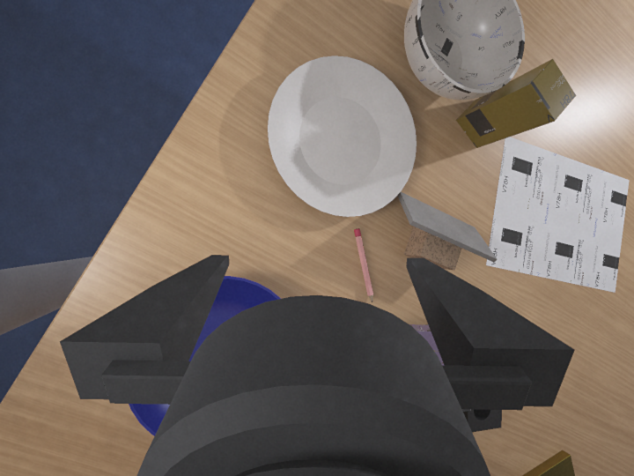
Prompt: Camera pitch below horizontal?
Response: around 72°

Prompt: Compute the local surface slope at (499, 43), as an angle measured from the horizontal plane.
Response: around 71°

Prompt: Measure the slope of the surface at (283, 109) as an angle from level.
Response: around 27°

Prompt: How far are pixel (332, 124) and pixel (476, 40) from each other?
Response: around 26.2 cm

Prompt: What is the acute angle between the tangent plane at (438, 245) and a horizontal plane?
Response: around 0°

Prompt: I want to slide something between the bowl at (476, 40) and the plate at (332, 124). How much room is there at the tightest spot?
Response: around 3.0 cm

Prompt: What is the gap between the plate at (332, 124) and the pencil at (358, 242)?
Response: around 2.3 cm

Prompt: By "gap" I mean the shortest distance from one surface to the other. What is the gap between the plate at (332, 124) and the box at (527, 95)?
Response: around 9.0 cm

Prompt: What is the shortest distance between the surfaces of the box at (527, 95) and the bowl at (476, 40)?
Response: around 0.5 cm

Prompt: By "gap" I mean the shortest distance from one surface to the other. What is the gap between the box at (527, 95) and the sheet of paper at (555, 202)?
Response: around 2.4 cm

